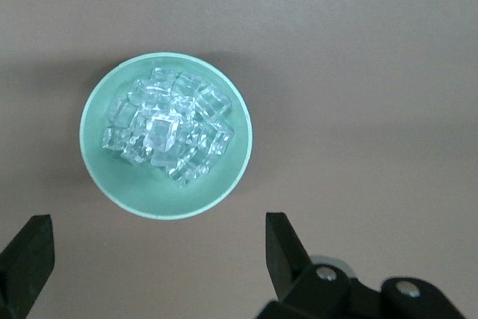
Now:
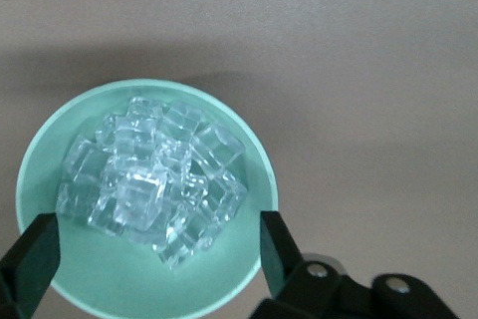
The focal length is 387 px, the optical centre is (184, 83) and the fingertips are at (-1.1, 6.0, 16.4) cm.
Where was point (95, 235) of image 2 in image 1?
[127, 166]
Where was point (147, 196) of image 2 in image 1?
[166, 129]
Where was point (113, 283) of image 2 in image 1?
[141, 194]
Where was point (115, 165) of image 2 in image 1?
[143, 112]
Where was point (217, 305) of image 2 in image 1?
[211, 205]
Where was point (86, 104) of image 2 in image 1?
[122, 72]
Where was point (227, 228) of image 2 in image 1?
[219, 161]
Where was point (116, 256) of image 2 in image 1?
[142, 178]
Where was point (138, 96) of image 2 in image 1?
[159, 67]
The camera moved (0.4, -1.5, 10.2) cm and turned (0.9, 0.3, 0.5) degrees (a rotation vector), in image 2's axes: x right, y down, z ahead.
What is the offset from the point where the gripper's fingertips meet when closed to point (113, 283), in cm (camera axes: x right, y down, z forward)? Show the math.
Match in image 1: (141, 194)
Lens distortion: small
Without the rotation = (141, 194) rotated by (-0.9, -0.3, -0.5) degrees = (140, 201)
Disparity in y = 201 - 283 = -82 px
Pixels from centre = 201 - 83 = 118 px
Depth = (focal length · move down - pixels from centre · move ahead) / disparity = (387 · (-1.5) - 118 · 10.2) / (-82) = (-580.5 - 1203.6) / (-82) = -1784.1 / (-82) = 21.8 cm
Right of the camera = (x - centre x) · depth / focal length = (113 - 184) · 21.8 / 387 = -4.0 cm
Down from the camera = (y - centre y) · depth / focal length = (283 - 83) · 21.8 / 387 = 11.3 cm
From the fingertips = (right, down, depth) - fingertips = (-4.0, 11.3, 21.8) - (-1.1, 6.0, 16.4) = (-2.9, 5.3, 5.4) cm
Between the fingers? no
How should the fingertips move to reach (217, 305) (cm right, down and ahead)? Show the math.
Match in image 1: (211, 205)
Lens distortion: small
Without the rotation = (211, 205) rotated by (-0.9, -0.3, -0.5) degrees = (210, 211)
Disparity in y = 211 - 305 = -94 px
Pixels from centre = 211 - 83 = 128 px
Depth = (focal length · move down - pixels from centre · move ahead) / disparity = (387 · (-1.5) - 128 · 10.2) / (-94) = (-580.5 - 1305.6) / (-94) = -1886.1 / (-94) = 20.1 cm
Right of the camera ≈ 1.7 cm
Down from the camera ≈ 11.7 cm
From the fingertips = (right, down, depth) - fingertips = (1.7, 11.7, 20.1) - (-1.1, 6.0, 16.4) = (2.8, 5.7, 3.7) cm
Between the fingers? no
